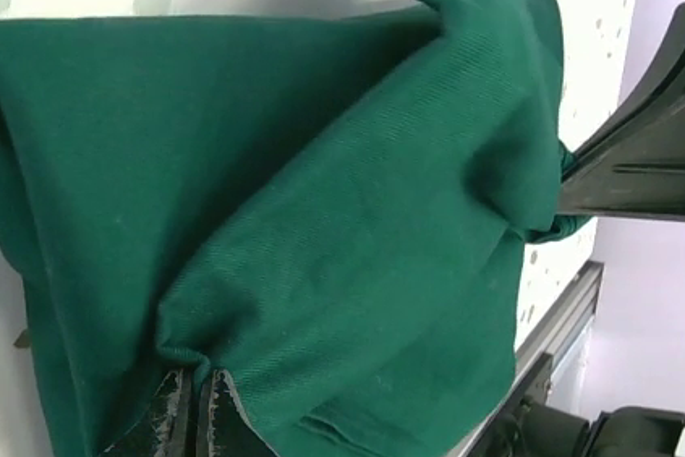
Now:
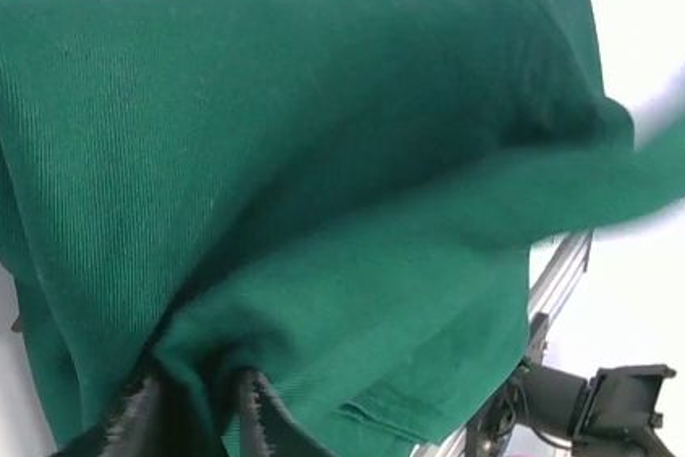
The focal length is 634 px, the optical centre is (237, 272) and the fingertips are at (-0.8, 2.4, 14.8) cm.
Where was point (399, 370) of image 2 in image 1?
[377, 397]
